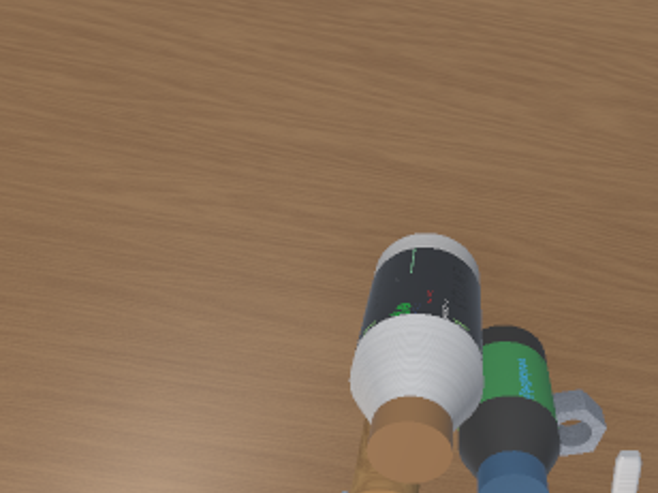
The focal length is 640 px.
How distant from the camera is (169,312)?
0.36 meters

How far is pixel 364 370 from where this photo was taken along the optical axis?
24.1 centimetres

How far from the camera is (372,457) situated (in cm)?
22.1

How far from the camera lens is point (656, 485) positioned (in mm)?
357

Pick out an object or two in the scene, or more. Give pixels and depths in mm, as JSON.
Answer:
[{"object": "nut", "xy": [577, 432], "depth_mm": 340}, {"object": "USB stick", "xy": [624, 483], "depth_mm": 351}, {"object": "bottle", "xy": [419, 355], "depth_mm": 231}]

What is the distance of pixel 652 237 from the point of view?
0.938ft

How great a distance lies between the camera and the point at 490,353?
0.31 meters

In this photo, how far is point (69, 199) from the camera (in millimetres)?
337

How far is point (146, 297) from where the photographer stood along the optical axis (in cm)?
35.7
